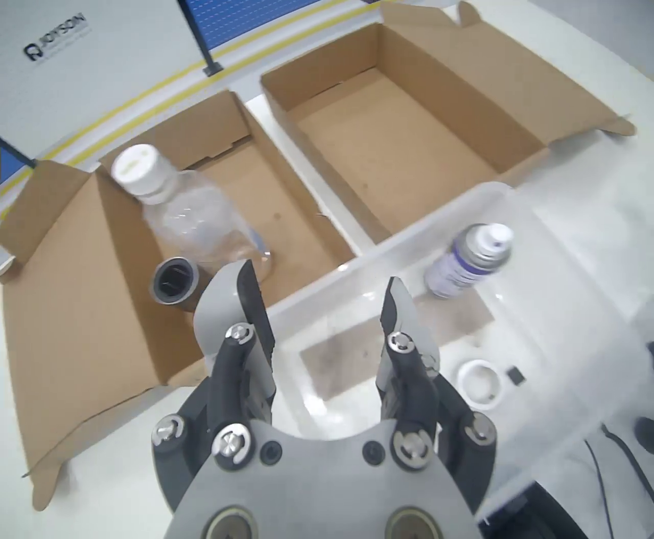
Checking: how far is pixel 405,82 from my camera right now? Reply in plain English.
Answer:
Looking through the camera, pixel 405,82 is about 370 millimeters away.
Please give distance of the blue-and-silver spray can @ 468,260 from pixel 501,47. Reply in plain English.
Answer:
From the blue-and-silver spray can @ 468,260 to pixel 501,47 it is 489 millimeters.
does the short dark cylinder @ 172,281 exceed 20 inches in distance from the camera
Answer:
No.
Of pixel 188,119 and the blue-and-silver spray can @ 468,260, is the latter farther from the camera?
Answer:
No.
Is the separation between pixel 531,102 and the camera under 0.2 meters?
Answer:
No.
